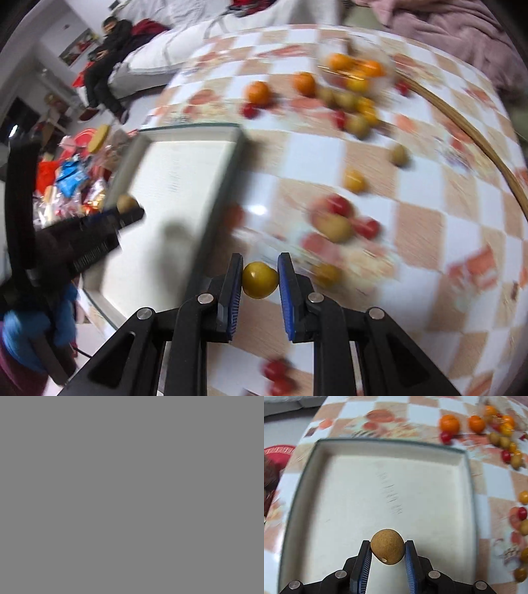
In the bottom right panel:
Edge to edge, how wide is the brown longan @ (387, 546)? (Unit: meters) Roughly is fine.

The span of the brown longan @ (387, 546) from edge to edge is 0.03 m.

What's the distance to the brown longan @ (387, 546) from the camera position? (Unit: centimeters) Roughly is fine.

The camera is separated from the brown longan @ (387, 546) by 11 cm.

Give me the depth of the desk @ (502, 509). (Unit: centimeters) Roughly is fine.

The desk @ (502, 509) lies at roughly 19 cm from the camera.

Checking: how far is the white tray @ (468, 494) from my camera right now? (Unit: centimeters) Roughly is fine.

The range from the camera to the white tray @ (468, 494) is 17 cm.

